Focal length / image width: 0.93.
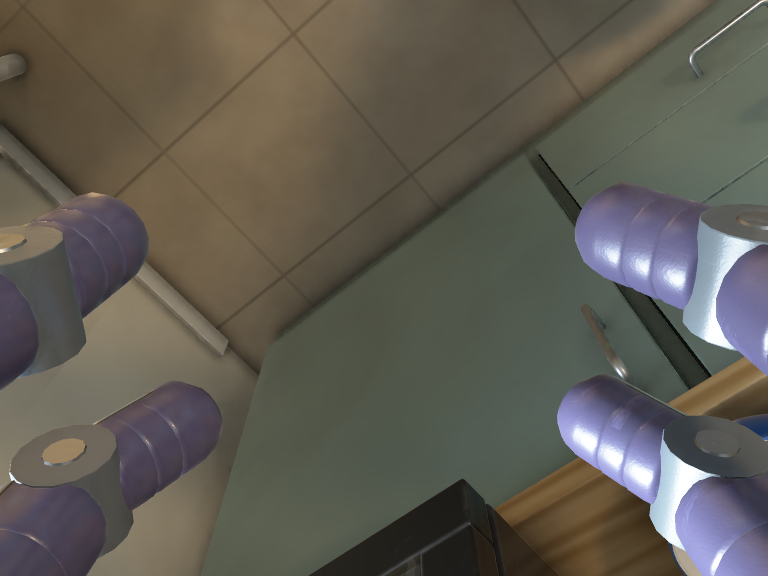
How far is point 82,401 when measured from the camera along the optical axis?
108.7 centimetres

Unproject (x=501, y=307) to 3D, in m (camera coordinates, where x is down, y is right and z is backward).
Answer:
(0.025, 0.148, -0.905)

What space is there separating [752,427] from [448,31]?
974 millimetres

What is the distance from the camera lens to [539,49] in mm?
1280

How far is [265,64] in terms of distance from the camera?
4.231 ft

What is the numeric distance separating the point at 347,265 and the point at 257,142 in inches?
11.85

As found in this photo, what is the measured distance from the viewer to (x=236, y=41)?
127.3cm

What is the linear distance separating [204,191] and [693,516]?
1.346 meters

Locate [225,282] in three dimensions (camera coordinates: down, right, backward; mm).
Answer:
(-11, -326, -1473)

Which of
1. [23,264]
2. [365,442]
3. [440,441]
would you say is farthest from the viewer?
[365,442]

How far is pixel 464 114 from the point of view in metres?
1.328

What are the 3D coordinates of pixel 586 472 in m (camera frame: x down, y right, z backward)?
(0.145, 0.159, -0.563)

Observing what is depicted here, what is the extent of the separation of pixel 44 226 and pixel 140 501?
0.059 meters

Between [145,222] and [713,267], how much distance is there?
55.47 inches

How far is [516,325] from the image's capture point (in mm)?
847

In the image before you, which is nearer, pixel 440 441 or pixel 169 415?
pixel 169 415

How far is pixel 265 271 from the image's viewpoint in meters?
1.463

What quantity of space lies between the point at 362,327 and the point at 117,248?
3.430ft

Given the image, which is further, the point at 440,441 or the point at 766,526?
the point at 440,441

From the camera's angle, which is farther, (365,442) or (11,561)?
(365,442)

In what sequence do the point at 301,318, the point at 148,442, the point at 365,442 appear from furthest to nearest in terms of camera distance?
the point at 301,318
the point at 365,442
the point at 148,442

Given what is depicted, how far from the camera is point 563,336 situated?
0.764m

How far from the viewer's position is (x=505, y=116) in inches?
52.36
